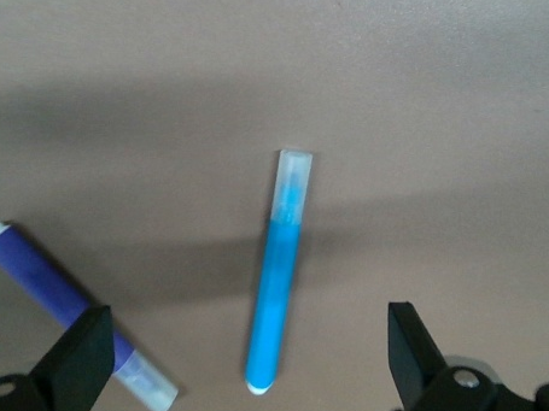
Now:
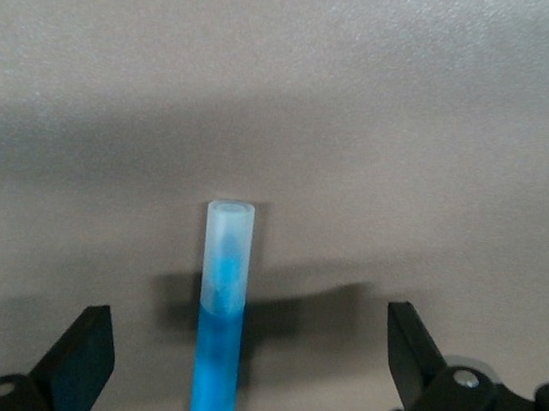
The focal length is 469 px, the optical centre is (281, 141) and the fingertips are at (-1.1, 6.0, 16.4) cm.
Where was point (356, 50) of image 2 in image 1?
[387, 47]
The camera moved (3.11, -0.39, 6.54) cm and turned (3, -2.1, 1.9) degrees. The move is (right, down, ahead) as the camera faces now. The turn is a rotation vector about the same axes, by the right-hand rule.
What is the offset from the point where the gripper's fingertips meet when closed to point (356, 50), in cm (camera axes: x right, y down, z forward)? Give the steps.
Same point in image 1: (387, 47)
Lens distortion: small
Corrected for the turn = (387, 47) rotated by (-3, 2.1, -1.9) degrees = (401, 68)
Shift in x = 401 - 356 = 45 px
Pixels from centre = 401 - 281 = 120 px
Depth = (focal length * move right - pixels from centre * move ahead) / shift = (469 * 3.11 - 120 * 6.54) / 45 = (1458.59 - 784.8) / 45 = 673.79 / 45 = 15.0 cm
Right of the camera = (x - centre x) * depth / focal length = (356 - 281) * 15.0 / 469 = 2.4 cm
Down from the camera = (y - centre y) * depth / focal length = (50 - 141) * 15.0 / 469 = -2.9 cm
From the fingertips = (right, down, depth) - fingertips = (2.4, -2.9, 15.0) - (-1.1, 6.0, 16.4) = (3.5, -8.9, -1.4) cm
If I closed now, would that point be between the fingertips? no
